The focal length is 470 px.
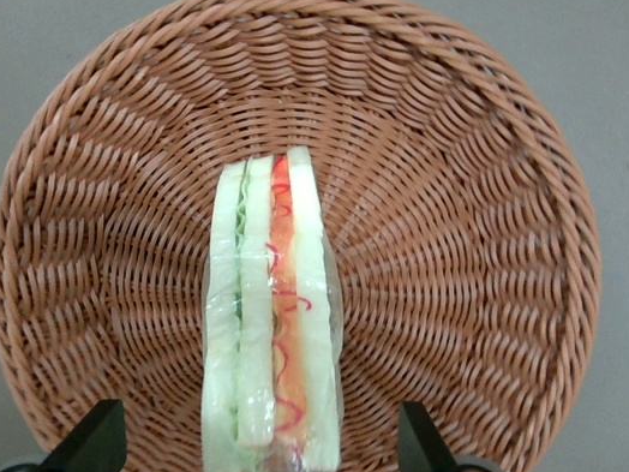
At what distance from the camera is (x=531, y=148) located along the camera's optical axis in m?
0.21

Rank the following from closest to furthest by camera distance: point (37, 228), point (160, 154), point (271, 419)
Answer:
point (271, 419) < point (37, 228) < point (160, 154)

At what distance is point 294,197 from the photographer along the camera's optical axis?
209mm

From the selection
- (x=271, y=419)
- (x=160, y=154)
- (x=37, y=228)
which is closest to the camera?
(x=271, y=419)

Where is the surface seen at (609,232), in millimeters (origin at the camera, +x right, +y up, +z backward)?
(171, 2, -275)

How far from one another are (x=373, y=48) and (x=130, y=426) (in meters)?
0.24

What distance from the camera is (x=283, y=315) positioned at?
6.95 inches

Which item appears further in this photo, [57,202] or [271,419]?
[57,202]

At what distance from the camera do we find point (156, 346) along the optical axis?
0.26m

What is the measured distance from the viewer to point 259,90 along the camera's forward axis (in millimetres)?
251

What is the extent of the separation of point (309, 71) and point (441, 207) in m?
0.10

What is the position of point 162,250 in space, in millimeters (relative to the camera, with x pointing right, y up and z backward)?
(-85, -8, -257)

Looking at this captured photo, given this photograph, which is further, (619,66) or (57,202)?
(619,66)

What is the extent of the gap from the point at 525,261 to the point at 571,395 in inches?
2.69

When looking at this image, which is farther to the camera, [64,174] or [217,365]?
[64,174]

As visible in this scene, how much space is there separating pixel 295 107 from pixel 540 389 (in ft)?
0.62

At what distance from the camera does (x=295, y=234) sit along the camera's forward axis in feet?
0.65

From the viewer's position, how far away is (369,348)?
0.860ft

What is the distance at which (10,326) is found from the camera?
22.0cm

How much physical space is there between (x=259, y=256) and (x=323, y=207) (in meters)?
0.07

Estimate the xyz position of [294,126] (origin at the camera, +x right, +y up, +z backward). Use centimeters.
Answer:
(-1.1, 5.8, -25.2)

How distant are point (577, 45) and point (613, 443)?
0.24 metres

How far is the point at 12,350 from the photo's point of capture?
0.724ft
